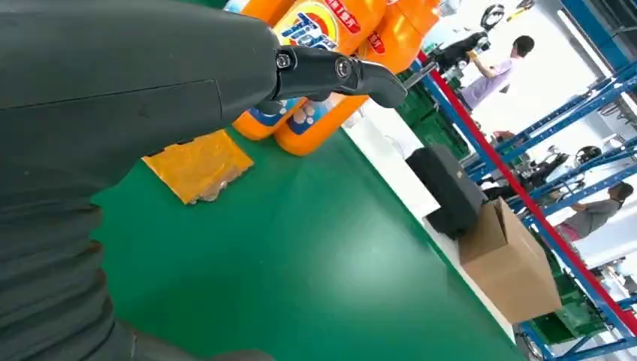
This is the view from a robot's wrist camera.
**Depth estimate for the surface at (463,213), please. Report lengths in centimeters. Answer in JSON.**
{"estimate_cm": 71.3}

**Depth estimate for the surface at (246,344), please. Report lengths in centimeters. Answer in JSON.**
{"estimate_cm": 24.8}

**Depth estimate for the surface at (112,268), please. Report lengths in centimeters. Answer in JSON.**
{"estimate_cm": 21.0}

**Depth estimate for the surface at (373,151), please. Report lengths in centimeters. Answer in JSON.**
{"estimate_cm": 67.3}

**Depth estimate for the surface at (254,122), please. Report lengths in centimeters. Answer in JSON.**
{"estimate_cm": 39.5}

**Depth estimate for the surface at (367,144), please. Report lengths in centimeters. Answer in JSON.**
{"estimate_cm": 67.3}

